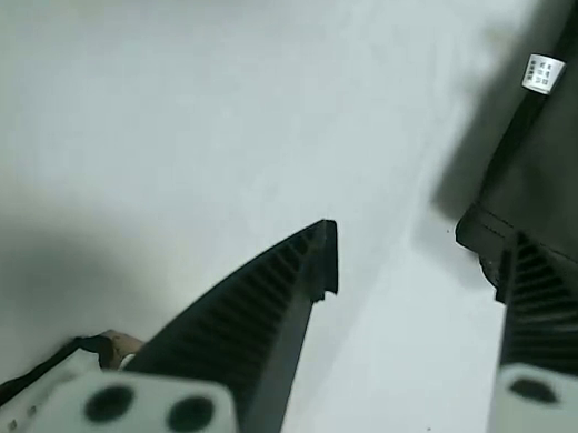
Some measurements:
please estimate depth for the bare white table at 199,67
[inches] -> Approximately 8.6 in.
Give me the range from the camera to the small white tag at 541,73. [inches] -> Looks like 8.3 in.
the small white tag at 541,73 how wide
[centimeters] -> Just about 1.4 cm.
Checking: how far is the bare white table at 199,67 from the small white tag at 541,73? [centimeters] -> They're about 14.6 cm apart.
